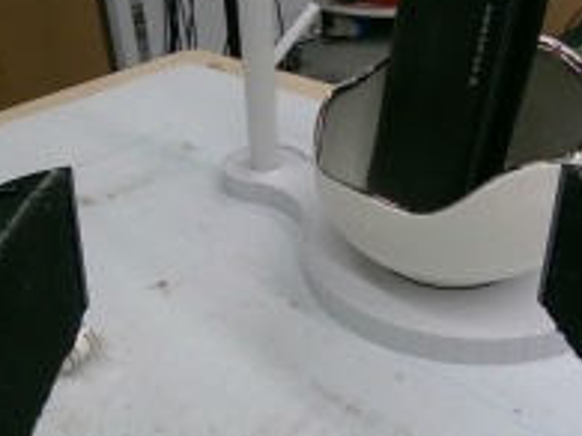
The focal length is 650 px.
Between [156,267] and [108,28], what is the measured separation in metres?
1.87

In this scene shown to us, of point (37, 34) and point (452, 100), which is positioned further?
point (37, 34)

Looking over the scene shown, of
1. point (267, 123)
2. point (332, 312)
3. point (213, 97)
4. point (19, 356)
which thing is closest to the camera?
point (19, 356)

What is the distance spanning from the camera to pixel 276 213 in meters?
0.40

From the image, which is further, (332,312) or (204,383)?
(332,312)

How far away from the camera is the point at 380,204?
0.884ft

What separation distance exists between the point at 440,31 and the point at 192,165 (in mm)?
226

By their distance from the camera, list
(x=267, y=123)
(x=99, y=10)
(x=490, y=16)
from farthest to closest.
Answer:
1. (x=99, y=10)
2. (x=267, y=123)
3. (x=490, y=16)

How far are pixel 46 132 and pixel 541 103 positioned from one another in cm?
39.7

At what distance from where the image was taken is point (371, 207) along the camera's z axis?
275 millimetres

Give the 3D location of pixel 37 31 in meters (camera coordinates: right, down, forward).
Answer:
(-0.723, -0.530, 1.826)

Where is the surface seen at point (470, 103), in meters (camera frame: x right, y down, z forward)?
(0.073, -0.047, 0.271)

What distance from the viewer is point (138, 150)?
49.7 cm

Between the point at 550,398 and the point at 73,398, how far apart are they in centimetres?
20.2

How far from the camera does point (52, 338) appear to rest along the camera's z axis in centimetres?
9.7

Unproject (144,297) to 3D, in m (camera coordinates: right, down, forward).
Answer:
(-0.078, 0.042, 0.339)

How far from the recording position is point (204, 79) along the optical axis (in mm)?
624

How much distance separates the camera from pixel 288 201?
15.71 inches

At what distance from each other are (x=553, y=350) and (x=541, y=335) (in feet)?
0.03

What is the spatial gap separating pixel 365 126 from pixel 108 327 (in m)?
0.17

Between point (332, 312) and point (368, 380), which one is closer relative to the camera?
point (368, 380)

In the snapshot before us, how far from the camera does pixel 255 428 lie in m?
0.26

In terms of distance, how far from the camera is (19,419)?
3.36 inches
